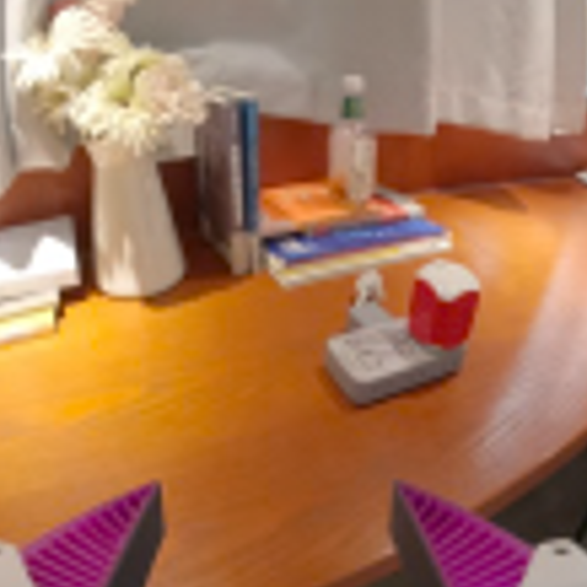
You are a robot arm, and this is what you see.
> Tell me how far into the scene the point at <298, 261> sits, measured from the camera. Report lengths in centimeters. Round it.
64
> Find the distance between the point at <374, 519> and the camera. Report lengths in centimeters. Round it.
34
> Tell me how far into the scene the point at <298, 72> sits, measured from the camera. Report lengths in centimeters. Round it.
71
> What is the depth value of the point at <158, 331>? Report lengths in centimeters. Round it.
55
